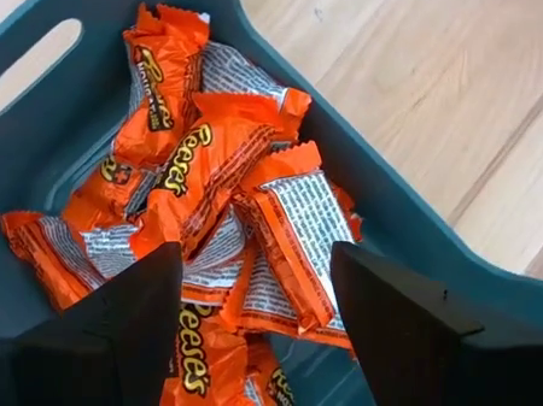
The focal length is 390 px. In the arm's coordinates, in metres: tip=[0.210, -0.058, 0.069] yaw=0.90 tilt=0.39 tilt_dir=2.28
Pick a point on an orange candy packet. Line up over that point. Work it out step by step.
Orange candy packet: at (285, 199)
Where the gripper would land: (239, 246)
Error right in the picture ≈ 0.014 m
Error up in the picture ≈ 0.018 m
Picture right, in the arm's axes = (cos(yaw), sin(yaw)) = (cos(0.90), sin(0.90)) = (0.622, 0.783)
Picture up, in the arm's axes = (-sin(yaw), cos(yaw)) = (-0.783, 0.622)
Move = error right × picture right + error up × picture up = 0.014 × (0.622, 0.783) + 0.018 × (-0.783, 0.622) = (-0.005, 0.022) m
Goal = tip + move = (0.210, -0.058) + (-0.005, 0.022) = (0.205, -0.036) m
Length of the move = √((-0.005)² + 0.022²) = 0.023 m
Lined up already (within 0.02 m)? 0.023 ≥ 0.02, so no
